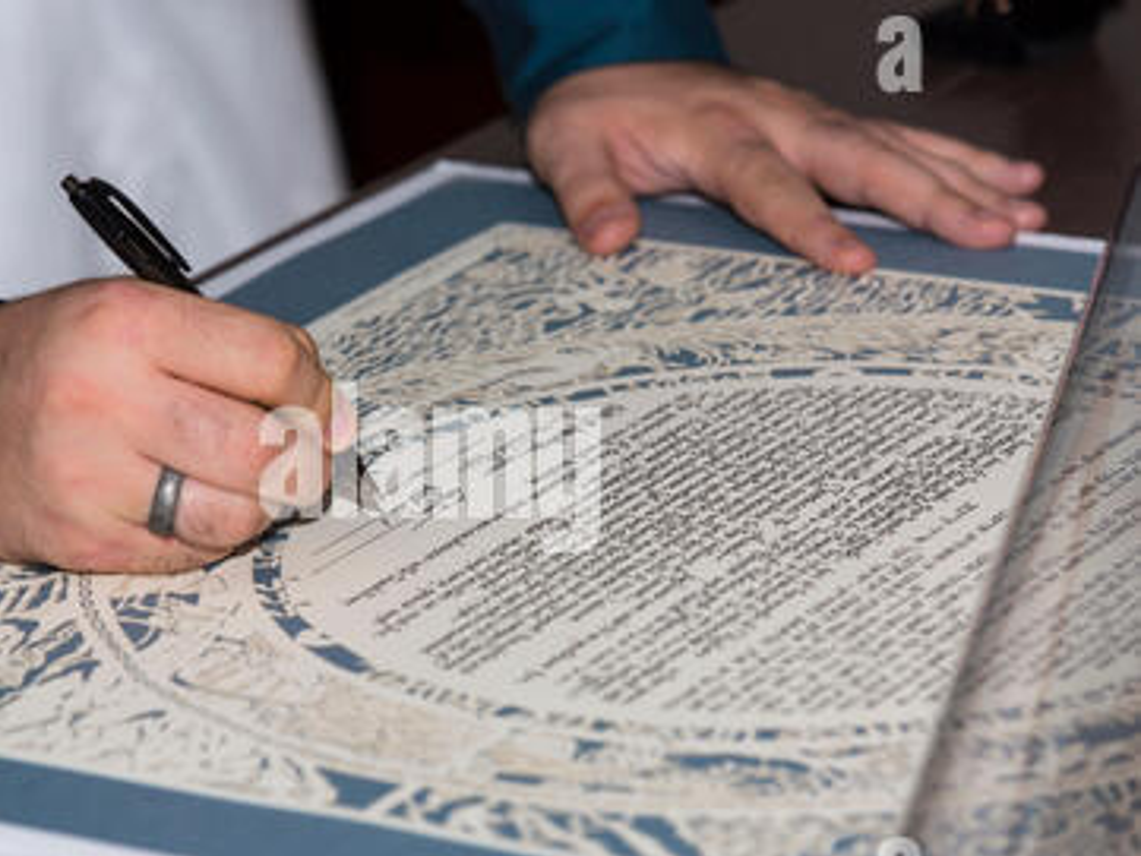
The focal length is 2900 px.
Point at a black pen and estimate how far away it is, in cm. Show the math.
Pixel: (156, 260)
Edges: (74, 178), (377, 510)
Size in pixels = sqrt((377 - 74)^2 + (510 - 178)^2) = 449 px
Actual size: about 12.2 cm
Distance from the camera = focal length * actual size / size in pixels = 2900 * 12.2 / 449 = 78.8 cm
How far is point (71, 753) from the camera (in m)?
0.681
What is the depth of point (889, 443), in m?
0.788
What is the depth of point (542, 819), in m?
0.646
